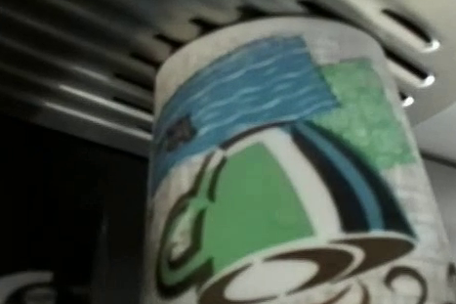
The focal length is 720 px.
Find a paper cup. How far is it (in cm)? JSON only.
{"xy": [302, 281], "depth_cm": 13.3}
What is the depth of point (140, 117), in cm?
20.8
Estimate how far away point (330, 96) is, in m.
0.154
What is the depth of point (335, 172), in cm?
14.5
